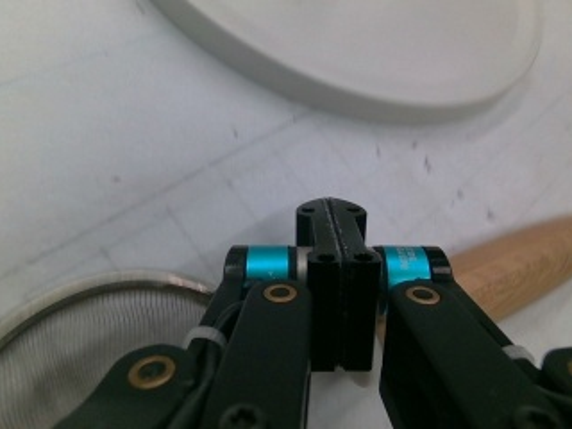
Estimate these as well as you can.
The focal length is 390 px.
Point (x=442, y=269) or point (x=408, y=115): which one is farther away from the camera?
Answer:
point (x=408, y=115)
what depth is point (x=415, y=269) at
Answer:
about 7.6 centimeters
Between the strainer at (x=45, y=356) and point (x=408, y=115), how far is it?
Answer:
about 13.4 centimeters
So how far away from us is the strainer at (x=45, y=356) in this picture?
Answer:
about 8.7 centimeters
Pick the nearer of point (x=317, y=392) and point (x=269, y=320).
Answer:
point (x=269, y=320)
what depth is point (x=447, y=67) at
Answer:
about 15.5 centimeters
